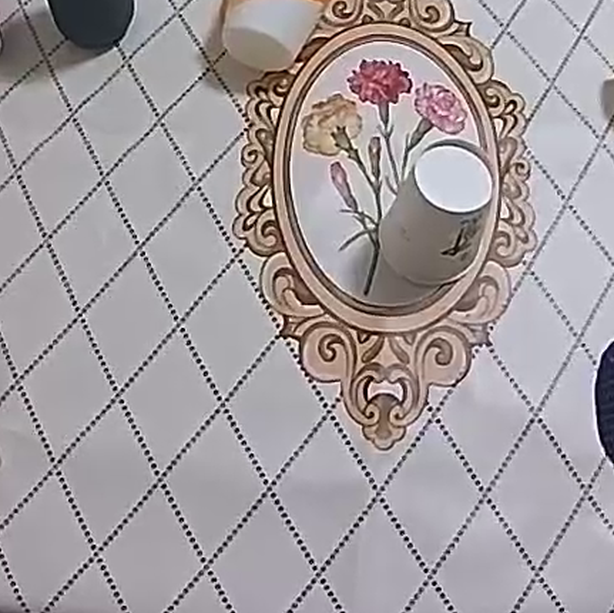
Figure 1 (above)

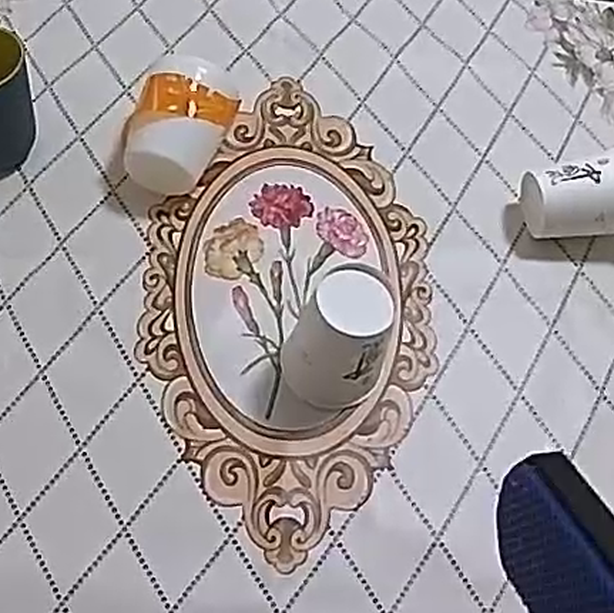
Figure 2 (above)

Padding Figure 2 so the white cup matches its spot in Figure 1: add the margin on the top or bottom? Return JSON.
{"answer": "bottom"}
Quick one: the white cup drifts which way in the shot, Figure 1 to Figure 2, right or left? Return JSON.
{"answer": "left"}
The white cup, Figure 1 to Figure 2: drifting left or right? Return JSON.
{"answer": "left"}
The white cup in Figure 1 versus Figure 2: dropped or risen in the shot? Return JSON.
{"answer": "risen"}
